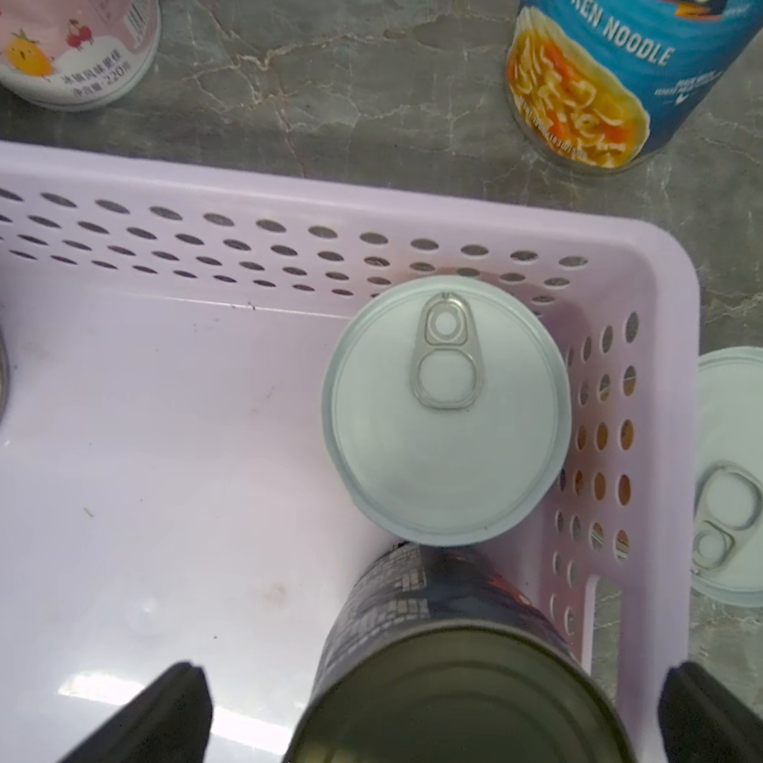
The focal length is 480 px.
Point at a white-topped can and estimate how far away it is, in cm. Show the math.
Location: (448, 387)
Edge pixels: (323, 420), (569, 402)
Size in the image = sqrt((569 - 323)^2 + (420 - 402)^2) = 247 px
Actual size: about 7.2 cm
Distance = focal length * actual size / size in the image = 480 * 7.2 / 247 = 14.0 cm
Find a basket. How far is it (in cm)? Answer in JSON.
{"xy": [151, 528], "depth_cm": 19.3}
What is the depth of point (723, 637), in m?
0.208
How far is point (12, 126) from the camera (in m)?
0.202
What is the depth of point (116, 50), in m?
0.191
